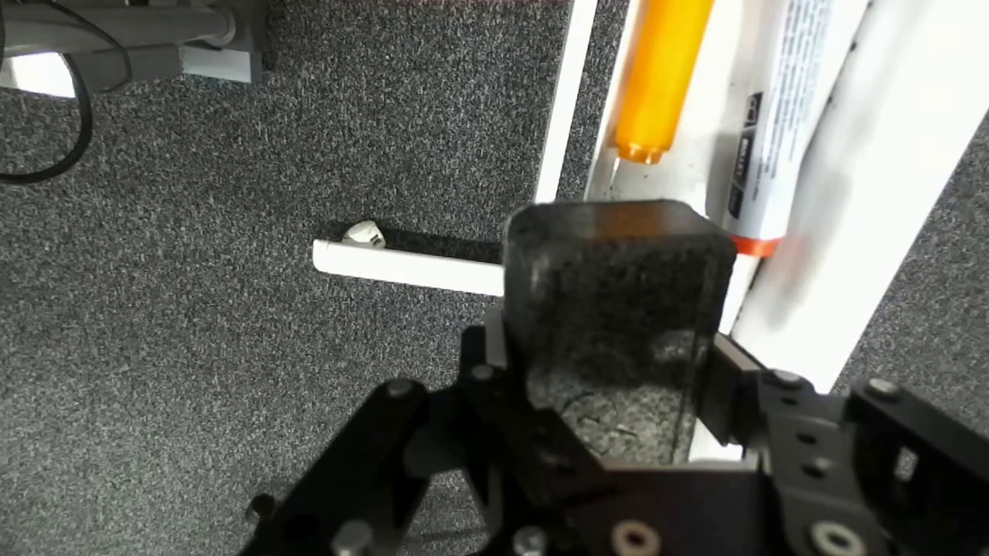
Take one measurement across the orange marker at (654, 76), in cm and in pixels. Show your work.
Actual size ≈ 1.6 cm
Opposite edges: (629, 69), (687, 85)
Size in pixels = √((687 - 629)² + (85 - 69)²) = 60 px
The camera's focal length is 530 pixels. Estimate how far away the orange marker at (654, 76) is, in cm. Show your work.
Depth = focal length · actual size / size in pixels = 530 · 1.6 / 60 = 14.1 cm
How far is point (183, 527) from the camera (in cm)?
141.5
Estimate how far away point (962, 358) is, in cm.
114.2
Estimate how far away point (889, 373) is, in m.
1.16
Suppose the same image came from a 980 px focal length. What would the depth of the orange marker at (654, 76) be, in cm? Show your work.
Depth = focal length · actual size / size in pixels = 980 · 1.6 / 60 = 26.1 cm
